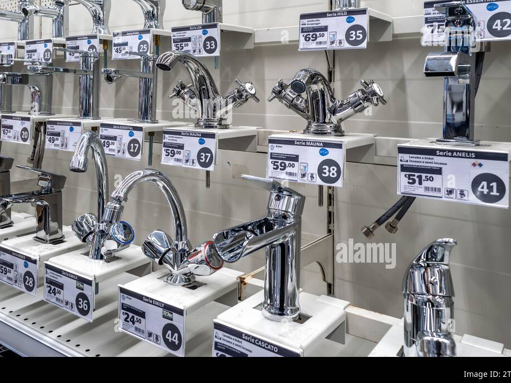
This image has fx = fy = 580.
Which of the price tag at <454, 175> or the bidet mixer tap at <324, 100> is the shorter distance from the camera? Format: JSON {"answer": "price tag"}
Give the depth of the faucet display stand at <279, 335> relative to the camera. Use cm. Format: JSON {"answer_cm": 68.5}
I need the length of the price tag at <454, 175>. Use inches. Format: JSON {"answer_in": 4.6}
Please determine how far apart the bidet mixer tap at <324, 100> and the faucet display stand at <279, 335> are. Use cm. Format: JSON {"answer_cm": 31.1}
